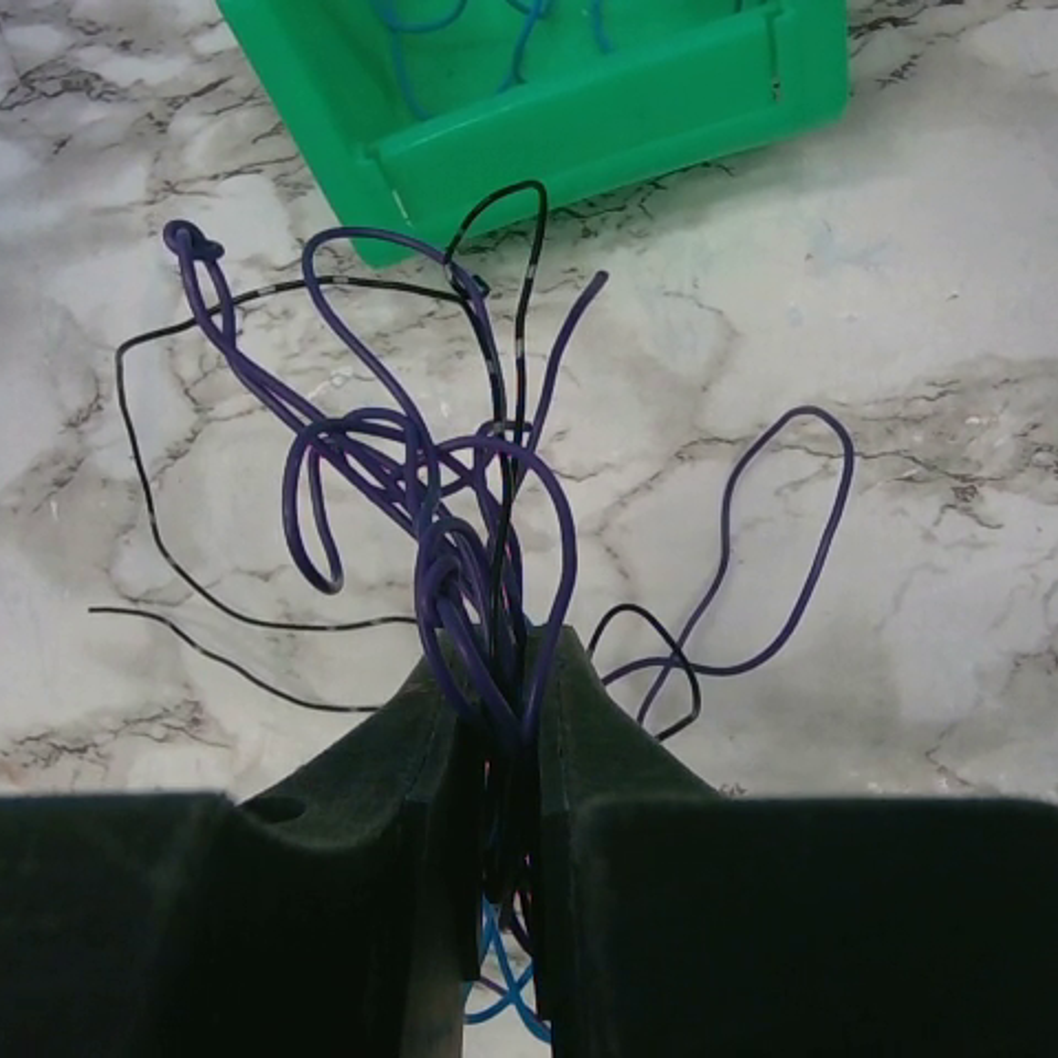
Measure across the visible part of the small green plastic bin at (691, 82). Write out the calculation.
True span ~ 12.1 cm
Opposite edges: (285, 122), (825, 122)
Span in the image = 825 - 285 = 540 px
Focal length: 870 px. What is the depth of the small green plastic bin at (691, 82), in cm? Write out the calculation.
Depth = focal length * true span / span in the image = 870 * 12.1 / 540 = 19.5 cm
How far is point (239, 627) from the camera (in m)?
0.25
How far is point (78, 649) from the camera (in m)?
0.26
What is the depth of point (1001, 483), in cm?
21.4
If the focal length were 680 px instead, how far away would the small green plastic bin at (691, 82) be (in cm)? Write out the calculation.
Depth = focal length * true span / span in the image = 680 * 12.1 / 540 = 15.2 cm
